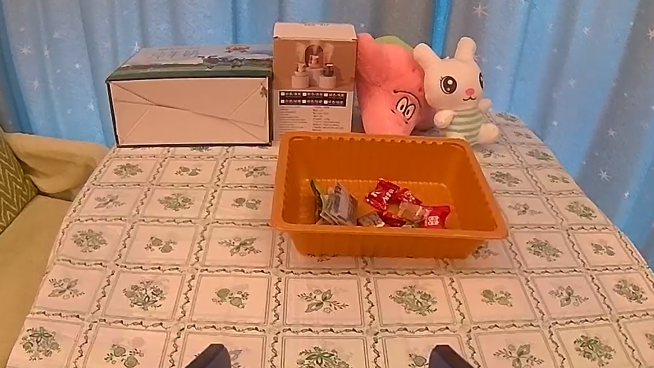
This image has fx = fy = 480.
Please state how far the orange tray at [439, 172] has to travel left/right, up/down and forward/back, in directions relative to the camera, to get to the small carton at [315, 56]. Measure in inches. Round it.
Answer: 7 inches left, 7 inches up and 1 inch forward
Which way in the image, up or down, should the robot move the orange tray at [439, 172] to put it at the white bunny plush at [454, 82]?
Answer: up
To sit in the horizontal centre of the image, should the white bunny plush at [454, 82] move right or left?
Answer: left
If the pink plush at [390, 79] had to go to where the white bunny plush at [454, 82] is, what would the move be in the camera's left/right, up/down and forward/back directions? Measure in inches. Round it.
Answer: 4 inches right, 0 inches down and 1 inch back
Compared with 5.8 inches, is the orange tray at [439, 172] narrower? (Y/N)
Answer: N
